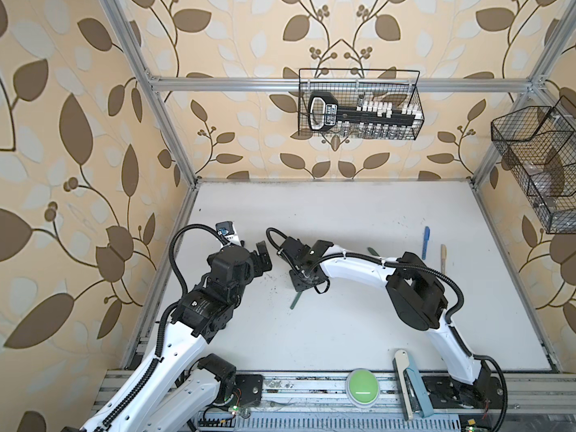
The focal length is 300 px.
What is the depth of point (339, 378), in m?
0.778
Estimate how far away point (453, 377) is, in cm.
65.7
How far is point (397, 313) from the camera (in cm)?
55.3
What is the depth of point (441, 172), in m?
1.231
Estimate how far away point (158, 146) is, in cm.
106.5
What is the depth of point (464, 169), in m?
1.217
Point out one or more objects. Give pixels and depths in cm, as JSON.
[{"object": "grey teal tool holder", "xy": [414, 398], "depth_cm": 72.0}, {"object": "black bit set case", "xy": [365, 119], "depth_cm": 84.6}, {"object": "green round button", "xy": [363, 389], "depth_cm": 73.2}, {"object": "aluminium frame rails", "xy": [290, 393], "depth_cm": 76.3}]
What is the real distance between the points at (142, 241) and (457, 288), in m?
0.897
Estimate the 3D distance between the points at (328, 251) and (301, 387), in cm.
37.2
